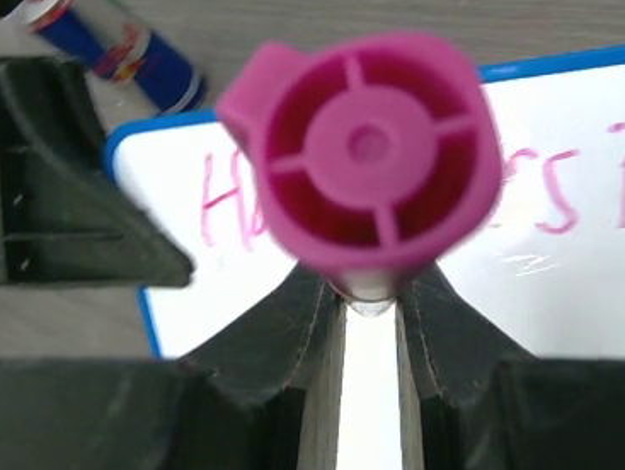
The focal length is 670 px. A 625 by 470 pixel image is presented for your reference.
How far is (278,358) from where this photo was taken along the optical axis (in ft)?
0.27

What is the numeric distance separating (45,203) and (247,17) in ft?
0.90

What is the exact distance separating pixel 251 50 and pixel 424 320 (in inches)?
17.39

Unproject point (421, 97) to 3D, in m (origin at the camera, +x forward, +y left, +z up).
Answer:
(0.053, -0.009, 0.011)

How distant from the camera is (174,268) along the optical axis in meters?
0.31

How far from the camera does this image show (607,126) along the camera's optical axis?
20.6cm

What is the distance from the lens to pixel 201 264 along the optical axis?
0.31 meters

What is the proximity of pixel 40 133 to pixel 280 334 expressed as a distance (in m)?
0.24

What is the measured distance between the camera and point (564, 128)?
0.21m

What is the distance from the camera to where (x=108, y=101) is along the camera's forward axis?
570mm

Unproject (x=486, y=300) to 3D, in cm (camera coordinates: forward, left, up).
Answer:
(24.4, -6.4, -2.4)

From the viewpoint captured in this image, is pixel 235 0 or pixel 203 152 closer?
pixel 203 152

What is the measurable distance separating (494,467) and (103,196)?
0.918 ft

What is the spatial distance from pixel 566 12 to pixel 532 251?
21.2 centimetres

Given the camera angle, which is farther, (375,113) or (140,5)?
(140,5)

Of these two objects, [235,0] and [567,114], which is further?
[235,0]

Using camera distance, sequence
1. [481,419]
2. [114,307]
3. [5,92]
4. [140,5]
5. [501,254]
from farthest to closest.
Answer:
1. [140,5]
2. [114,307]
3. [5,92]
4. [501,254]
5. [481,419]

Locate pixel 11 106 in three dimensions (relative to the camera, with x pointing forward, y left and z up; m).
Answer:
(0.288, 0.125, 0.054)

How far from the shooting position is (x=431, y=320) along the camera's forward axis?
0.10 metres

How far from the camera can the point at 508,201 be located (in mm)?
231

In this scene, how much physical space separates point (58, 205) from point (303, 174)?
277 millimetres

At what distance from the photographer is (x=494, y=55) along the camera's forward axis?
1.283ft

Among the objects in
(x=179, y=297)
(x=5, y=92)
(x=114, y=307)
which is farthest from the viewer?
(x=114, y=307)
